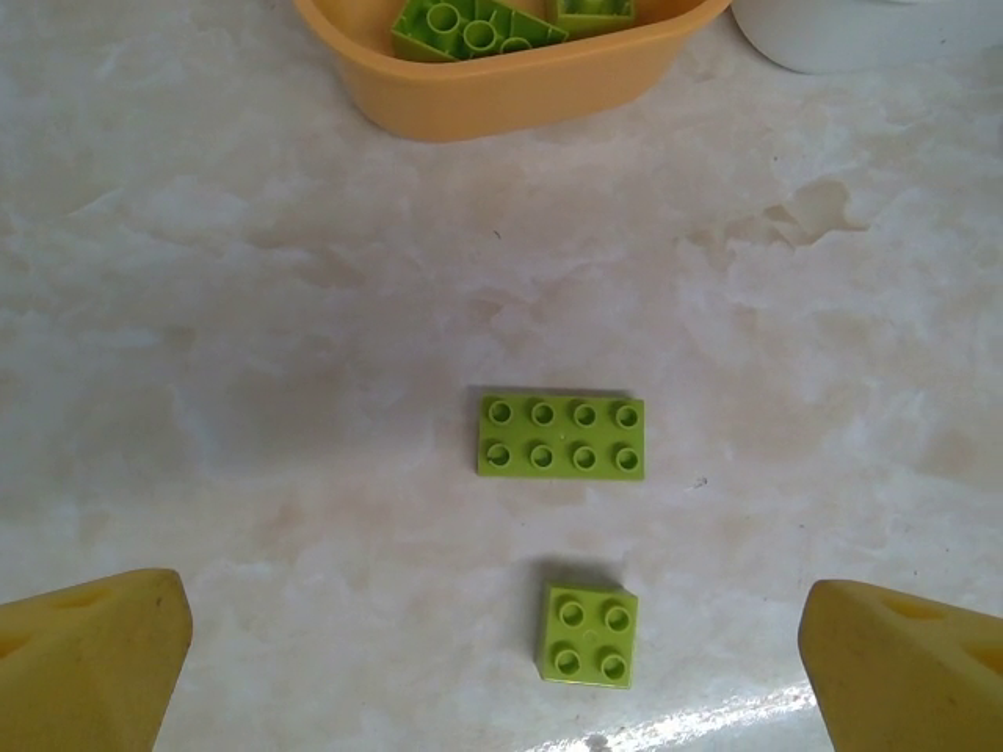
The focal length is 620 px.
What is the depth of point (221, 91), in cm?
25.9
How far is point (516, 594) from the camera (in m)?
0.234
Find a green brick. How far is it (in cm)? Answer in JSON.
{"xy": [535, 434], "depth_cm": 23.3}
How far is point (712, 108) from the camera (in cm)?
27.0
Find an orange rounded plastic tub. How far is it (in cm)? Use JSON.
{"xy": [521, 90], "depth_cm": 21.6}
